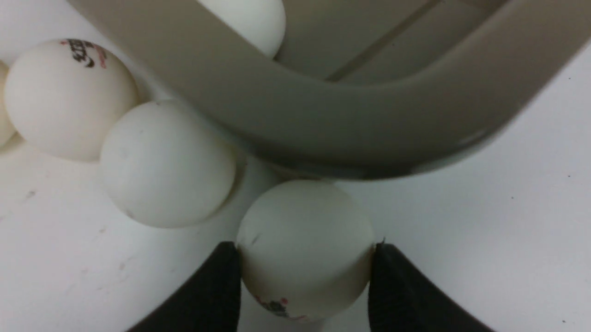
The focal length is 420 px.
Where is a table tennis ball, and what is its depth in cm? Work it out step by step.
Location: (69, 98)
Edges: (31, 144), (101, 47)
Apparent size = sqrt((101 - 31)**2 + (144 - 47)**2) = 120 px
Physical size ~ 3.7 cm
Distance from the camera = focal length * physical size / apparent size = 420 * 3.7 / 120 = 12.9 cm
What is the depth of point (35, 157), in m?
0.149
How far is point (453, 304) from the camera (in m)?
0.084
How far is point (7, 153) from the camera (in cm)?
14.9
